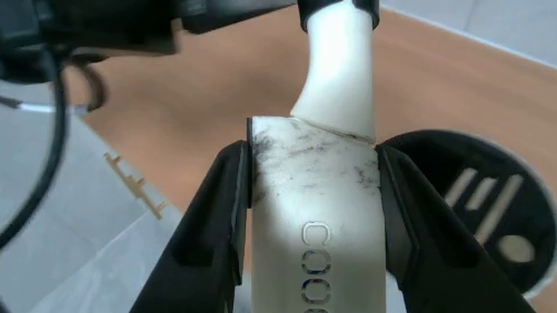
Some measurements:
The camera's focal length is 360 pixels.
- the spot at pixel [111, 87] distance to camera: 72.0 centimeters.
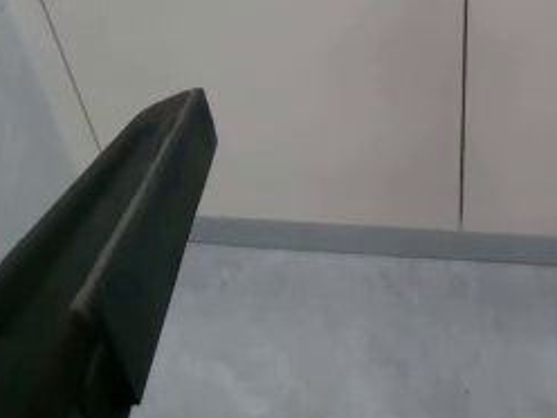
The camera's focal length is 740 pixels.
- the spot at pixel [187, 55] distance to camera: 74.2 centimeters.
